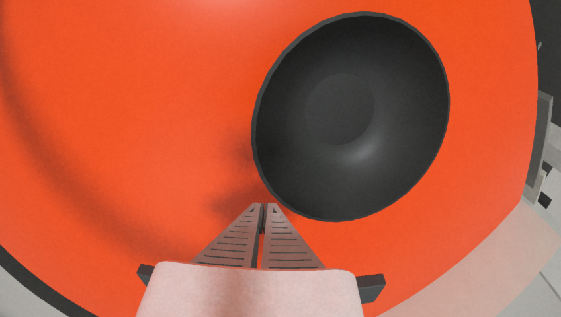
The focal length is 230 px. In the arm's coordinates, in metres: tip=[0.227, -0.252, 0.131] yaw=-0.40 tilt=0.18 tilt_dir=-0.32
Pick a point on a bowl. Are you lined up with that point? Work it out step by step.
Bowl: at (350, 116)
Going straight down, the gripper lands at: (258, 172)
Error right in the image ≈ 0.091 m
Error up in the image ≈ 0.019 m
Image right, in the arm's axes = (cos(yaw), sin(yaw)) = (cos(-0.40), sin(-0.40)) = (0.921, -0.389)
Image up, in the arm's axes = (-sin(yaw), cos(yaw)) = (0.389, 0.921)
Move = error right × image right + error up × image up = 0.091 × (0.921, -0.389) + 0.019 × (0.389, 0.921) = (0.091, -0.018) m
Target = tip + move = (0.227, -0.252) + (0.091, -0.018) = (0.318, -0.270) m
Distance to move = √(0.091² + (-0.018)²) = 0.093 m
Lined up (within 0.02 m)? 0.093 ≥ 0.02, so no
